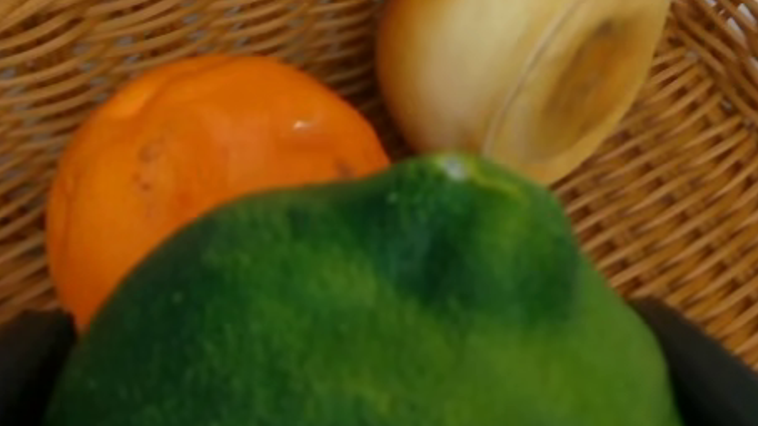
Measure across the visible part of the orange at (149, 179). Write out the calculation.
Real span ≈ 6.2 cm
Edge pixels: (47, 234), (326, 87)
Span in pixels = √((326 - 47)² + (234 - 87)²) = 315 px
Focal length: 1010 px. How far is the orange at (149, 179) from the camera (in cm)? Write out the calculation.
Distance from the camera = focal length · real span / span in pixels = 1010 · 6.2 / 315 = 19.9 cm
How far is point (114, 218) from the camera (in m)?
0.18
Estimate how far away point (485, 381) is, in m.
0.08
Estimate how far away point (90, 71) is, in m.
0.22
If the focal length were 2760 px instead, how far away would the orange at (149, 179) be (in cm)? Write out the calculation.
Distance from the camera = focal length · real span / span in pixels = 2760 · 6.2 / 315 = 54.3 cm
